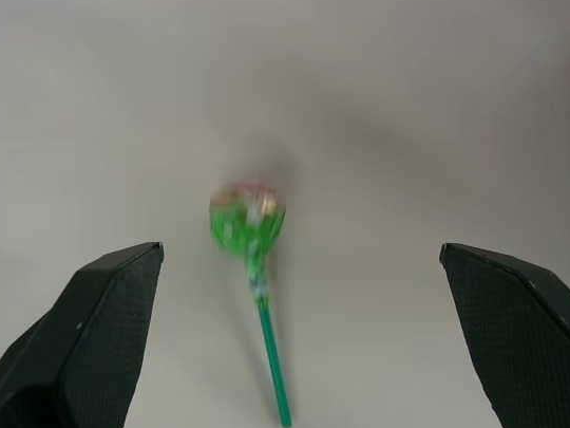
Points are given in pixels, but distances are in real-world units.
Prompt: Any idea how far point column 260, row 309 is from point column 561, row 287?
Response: 116 millimeters

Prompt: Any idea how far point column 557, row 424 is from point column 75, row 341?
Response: 74 millimeters

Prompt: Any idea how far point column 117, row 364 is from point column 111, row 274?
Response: 16 millimeters

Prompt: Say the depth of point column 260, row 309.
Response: 169 millimeters

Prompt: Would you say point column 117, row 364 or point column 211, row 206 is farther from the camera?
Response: Point column 211, row 206

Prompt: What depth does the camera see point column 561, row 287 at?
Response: 72 millimeters

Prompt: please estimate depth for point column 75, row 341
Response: 59 millimeters

